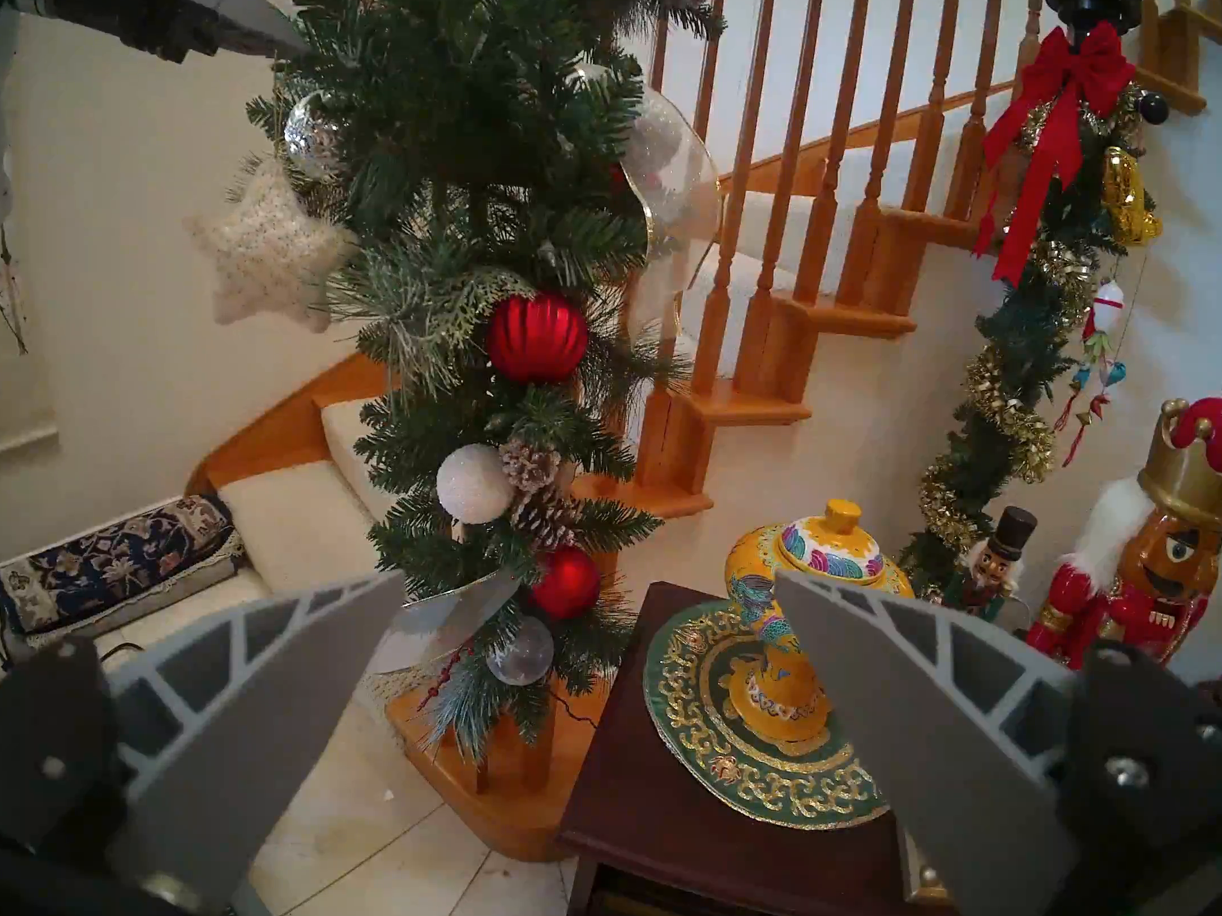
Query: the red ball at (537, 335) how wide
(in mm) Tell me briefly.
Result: Measured across, the red ball at (537, 335) comes to 74 mm.
